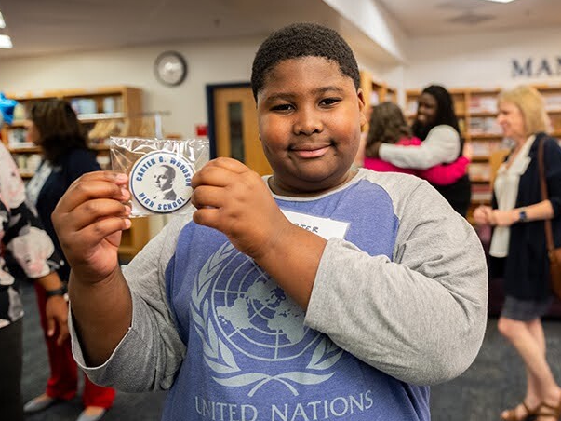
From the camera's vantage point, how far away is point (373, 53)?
25.0 ft

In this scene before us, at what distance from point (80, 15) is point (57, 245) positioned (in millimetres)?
4129

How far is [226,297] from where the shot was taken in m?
0.78

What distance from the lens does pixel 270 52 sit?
31.4 inches

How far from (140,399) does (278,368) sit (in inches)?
106

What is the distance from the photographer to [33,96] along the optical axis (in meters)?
8.10

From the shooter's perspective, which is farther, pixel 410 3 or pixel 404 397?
pixel 410 3

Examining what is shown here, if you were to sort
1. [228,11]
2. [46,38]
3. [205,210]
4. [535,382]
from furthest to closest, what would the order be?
1. [46,38]
2. [228,11]
3. [535,382]
4. [205,210]

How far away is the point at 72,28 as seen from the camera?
21.9ft

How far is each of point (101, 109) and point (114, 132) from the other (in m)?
0.60

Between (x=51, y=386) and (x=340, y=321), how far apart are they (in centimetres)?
298

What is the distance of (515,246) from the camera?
2.64m

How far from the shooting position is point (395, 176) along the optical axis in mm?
878

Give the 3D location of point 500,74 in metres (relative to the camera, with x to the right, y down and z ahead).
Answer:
(3.40, -2.10, 8.61)

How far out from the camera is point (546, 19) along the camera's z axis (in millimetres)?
7822

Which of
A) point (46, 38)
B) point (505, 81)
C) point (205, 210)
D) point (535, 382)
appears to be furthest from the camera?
point (505, 81)

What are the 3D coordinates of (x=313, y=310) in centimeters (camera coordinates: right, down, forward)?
(4, 11, 64)

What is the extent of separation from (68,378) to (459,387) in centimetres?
220

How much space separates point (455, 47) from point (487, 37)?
493 millimetres

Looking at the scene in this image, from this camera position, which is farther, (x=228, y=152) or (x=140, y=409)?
(x=228, y=152)

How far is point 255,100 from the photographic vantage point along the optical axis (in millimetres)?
860

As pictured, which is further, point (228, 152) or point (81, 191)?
point (228, 152)

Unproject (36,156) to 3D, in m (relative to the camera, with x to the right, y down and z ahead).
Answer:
(-3.58, -0.80, 8.29)
